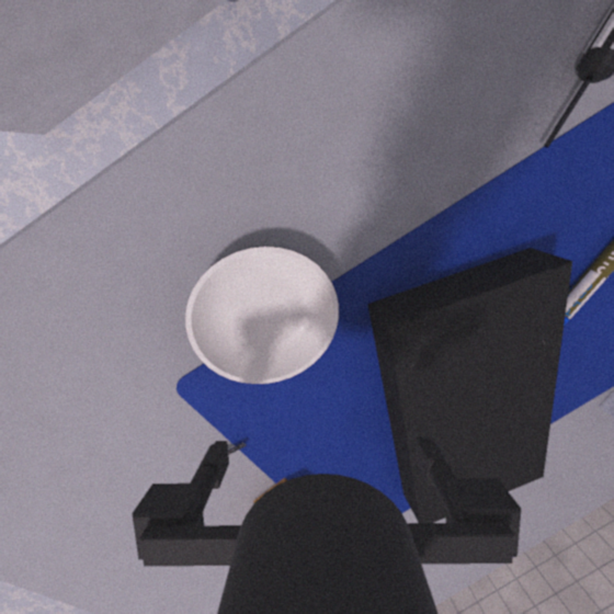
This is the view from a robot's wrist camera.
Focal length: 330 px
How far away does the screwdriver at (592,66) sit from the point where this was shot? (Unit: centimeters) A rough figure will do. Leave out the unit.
19
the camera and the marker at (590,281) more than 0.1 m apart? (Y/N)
Y
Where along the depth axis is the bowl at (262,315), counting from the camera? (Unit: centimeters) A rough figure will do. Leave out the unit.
21
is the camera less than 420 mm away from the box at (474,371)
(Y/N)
Y
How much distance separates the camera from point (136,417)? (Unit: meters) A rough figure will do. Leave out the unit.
0.23
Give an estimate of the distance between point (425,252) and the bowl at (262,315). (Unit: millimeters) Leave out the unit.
117
